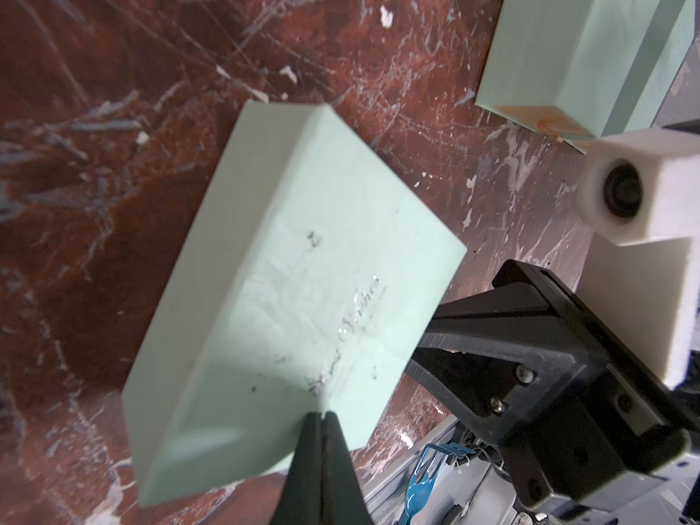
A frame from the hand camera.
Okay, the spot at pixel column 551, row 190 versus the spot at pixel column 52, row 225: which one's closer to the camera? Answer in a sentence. Between the spot at pixel column 551, row 190 and the spot at pixel column 52, row 225, the one that comes first in depth is the spot at pixel column 52, row 225.
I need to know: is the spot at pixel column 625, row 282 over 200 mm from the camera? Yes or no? No
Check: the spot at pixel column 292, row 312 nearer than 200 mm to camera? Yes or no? Yes
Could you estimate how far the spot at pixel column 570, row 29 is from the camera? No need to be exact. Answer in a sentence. By my estimate, the spot at pixel column 570, row 29 is 124 mm from the camera.
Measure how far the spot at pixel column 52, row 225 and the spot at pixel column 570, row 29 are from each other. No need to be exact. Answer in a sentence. The 3D distance between the spot at pixel column 52, row 225 and the spot at pixel column 570, row 29 comes to 183 mm.
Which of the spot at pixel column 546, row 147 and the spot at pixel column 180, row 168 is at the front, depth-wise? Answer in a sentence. Between the spot at pixel column 546, row 147 and the spot at pixel column 180, row 168, the one more in the foreground is the spot at pixel column 180, row 168.
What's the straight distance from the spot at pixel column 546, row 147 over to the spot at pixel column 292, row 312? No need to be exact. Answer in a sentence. The distance of the spot at pixel column 546, row 147 from the spot at pixel column 292, row 312 is about 253 mm.
